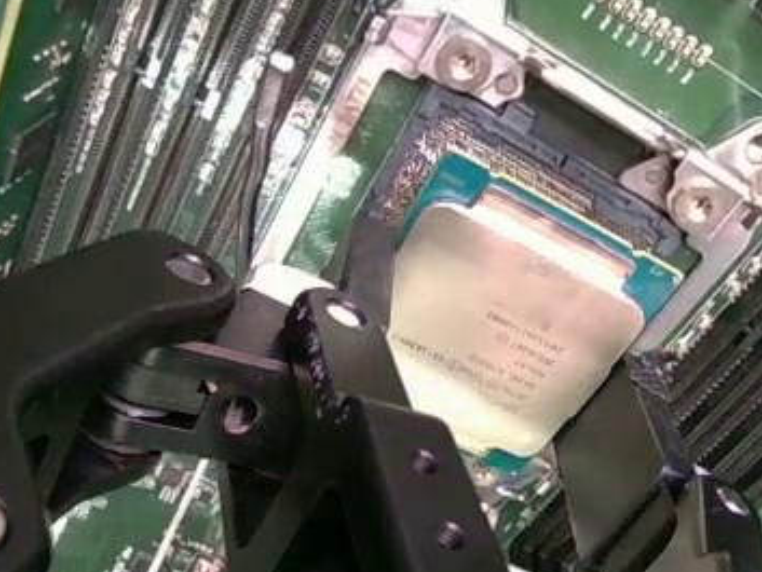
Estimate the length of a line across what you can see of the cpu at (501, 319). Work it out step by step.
Physical span ~ 4.2 cm
Edge pixels: (394, 259), (605, 377)
Span in the image = sqrt((605 - 394)**2 + (377 - 259)**2) = 242 px
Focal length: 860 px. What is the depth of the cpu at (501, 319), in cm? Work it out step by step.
Depth = focal length * physical span / span in the image = 860 * 4.2 / 242 = 14.9 cm
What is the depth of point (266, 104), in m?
0.143
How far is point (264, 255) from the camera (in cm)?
15.9
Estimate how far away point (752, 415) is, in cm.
17.3
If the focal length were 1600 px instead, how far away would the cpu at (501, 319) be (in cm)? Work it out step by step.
Depth = focal length * physical span / span in the image = 1600 * 4.2 / 242 = 27.8 cm
